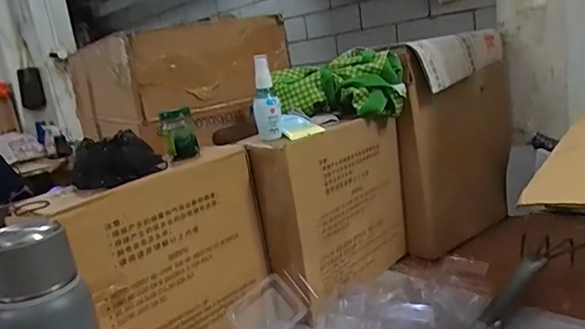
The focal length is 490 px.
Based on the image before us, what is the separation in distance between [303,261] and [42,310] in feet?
1.162

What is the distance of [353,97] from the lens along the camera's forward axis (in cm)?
77.3

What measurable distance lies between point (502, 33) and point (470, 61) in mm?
197

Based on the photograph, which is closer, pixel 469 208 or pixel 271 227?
pixel 271 227

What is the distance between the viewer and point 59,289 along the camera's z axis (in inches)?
16.93

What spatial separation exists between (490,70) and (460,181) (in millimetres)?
236

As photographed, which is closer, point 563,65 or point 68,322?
point 68,322

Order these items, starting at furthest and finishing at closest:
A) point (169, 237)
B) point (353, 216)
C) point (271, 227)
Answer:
point (353, 216) > point (271, 227) > point (169, 237)

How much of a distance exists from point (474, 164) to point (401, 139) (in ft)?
0.665

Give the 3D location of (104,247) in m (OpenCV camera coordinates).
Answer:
(-0.209, 0.093, 0.544)

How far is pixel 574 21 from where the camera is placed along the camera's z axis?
36.74 inches

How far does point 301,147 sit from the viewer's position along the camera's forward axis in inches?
26.86

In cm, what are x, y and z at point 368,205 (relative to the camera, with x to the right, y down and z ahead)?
(12.6, 6.8, 81.1)

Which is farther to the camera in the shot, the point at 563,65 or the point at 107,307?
the point at 563,65

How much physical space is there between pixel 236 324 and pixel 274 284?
84 mm

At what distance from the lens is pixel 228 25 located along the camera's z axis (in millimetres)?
900

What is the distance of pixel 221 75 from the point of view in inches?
35.13

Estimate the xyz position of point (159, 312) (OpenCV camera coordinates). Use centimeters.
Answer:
(-16.5, 18.4, 60.6)

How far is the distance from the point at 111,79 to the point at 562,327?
3.111ft

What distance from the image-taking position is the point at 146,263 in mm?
590

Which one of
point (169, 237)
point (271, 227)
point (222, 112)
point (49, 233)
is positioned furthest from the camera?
point (222, 112)

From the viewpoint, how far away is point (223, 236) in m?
0.675

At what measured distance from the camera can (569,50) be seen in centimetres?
95.8
